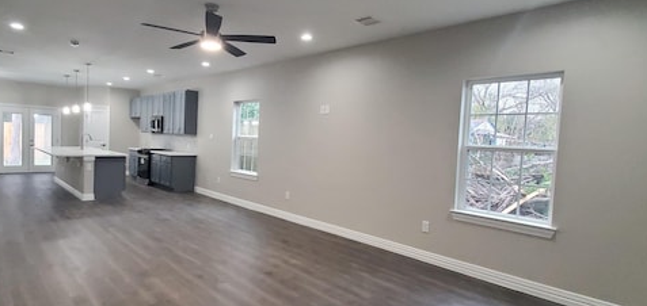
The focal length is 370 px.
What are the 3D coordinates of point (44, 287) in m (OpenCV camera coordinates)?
(-2.32, 1.12, 2.84)

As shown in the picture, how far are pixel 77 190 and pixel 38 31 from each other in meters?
3.35

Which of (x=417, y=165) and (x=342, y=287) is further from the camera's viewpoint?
(x=417, y=165)

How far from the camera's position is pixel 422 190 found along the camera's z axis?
4296mm

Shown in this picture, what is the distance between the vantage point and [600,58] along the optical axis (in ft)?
10.8

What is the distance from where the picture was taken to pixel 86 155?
6150 millimetres

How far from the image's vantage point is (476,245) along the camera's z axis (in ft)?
12.8

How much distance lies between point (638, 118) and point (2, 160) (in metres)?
12.3

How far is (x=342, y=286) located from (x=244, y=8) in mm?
2757

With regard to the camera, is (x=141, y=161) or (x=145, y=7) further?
(x=141, y=161)

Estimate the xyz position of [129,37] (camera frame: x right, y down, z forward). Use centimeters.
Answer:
(-251, -150, 455)

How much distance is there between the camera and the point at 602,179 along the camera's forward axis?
327 cm

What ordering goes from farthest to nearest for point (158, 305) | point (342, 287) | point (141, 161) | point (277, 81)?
1. point (141, 161)
2. point (277, 81)
3. point (342, 287)
4. point (158, 305)

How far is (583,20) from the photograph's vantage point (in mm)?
3353

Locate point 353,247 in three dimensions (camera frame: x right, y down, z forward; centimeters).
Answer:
(35, 116, 462)

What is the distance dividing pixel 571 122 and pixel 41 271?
4.88 metres

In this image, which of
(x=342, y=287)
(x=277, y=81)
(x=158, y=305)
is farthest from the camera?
(x=277, y=81)

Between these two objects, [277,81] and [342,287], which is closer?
[342,287]

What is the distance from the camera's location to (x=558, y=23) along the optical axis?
346cm

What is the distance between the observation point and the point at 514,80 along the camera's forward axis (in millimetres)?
3790

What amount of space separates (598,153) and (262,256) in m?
3.20

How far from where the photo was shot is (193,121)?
25.9 ft

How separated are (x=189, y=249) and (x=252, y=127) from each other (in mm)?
3136
